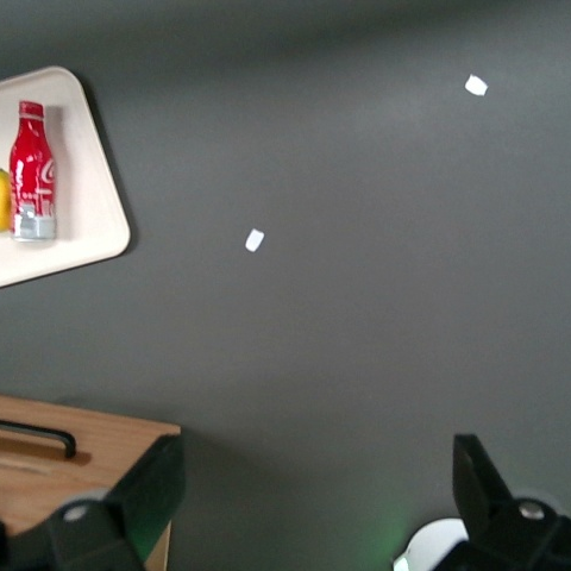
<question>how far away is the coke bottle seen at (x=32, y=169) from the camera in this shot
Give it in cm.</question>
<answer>About 61.9 centimeters.</answer>
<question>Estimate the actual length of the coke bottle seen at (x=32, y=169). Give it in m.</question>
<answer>It's 0.191 meters long.</answer>
